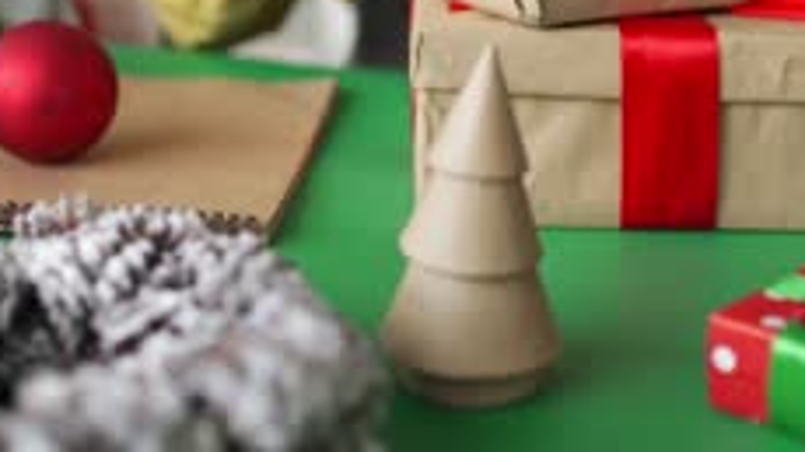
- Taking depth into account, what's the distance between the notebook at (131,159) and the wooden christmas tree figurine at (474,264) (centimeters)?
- 31.7 cm
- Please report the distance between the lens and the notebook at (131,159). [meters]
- 1.263 m
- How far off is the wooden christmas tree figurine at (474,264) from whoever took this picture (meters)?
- 1.000 m
